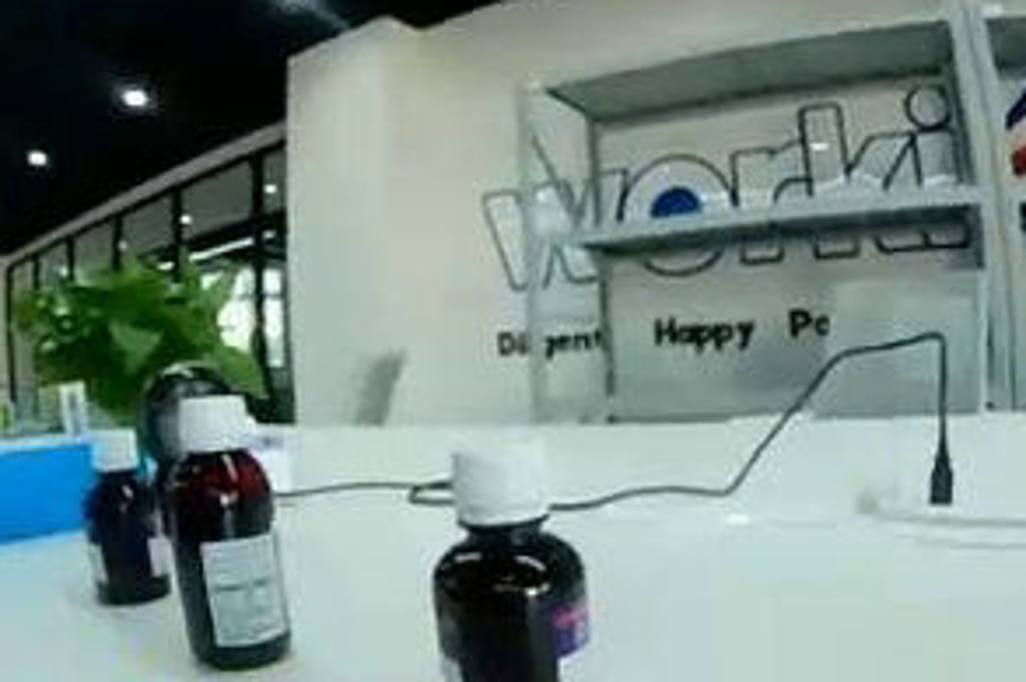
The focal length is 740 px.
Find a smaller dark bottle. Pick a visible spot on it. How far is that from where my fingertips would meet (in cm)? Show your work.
Where the fingertips would meet: at (593, 669), depth ≈ 12.8 cm
Smaller dark bottle: at (513, 582), depth ≈ 20.6 cm
Ahead = object depth − fingertip depth = 20.6 − 12.8 = 7.8 cm
Right of the fingertips ≈ -1.7 cm
Down from the fingertips ≈ 0.6 cm
Total distance = √(ahead² + right² + down²) = √(7.8² + (-1.7)² + 0.6²) = 8.0 cm
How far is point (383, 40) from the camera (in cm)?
332.3
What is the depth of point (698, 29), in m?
2.737
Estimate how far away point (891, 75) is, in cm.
230.5
